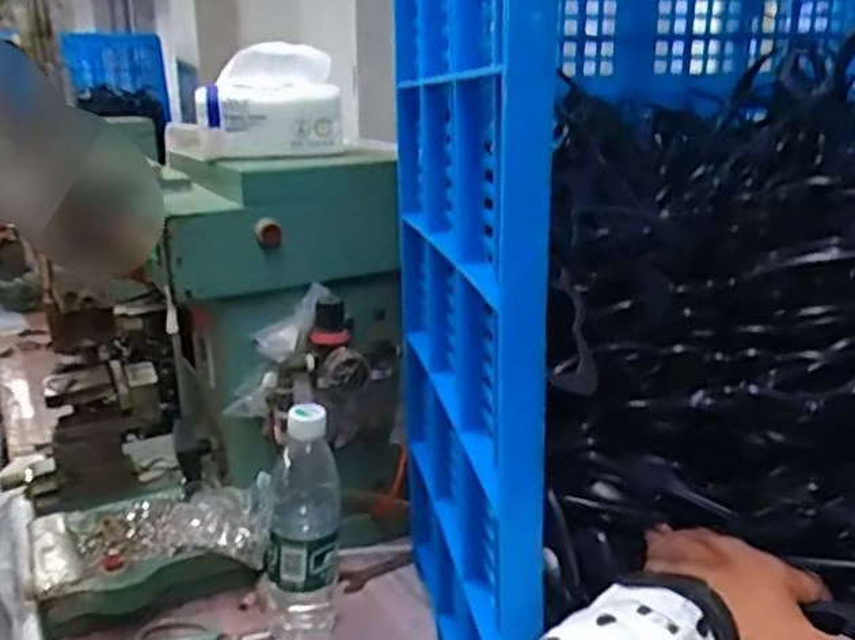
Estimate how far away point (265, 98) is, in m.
0.776
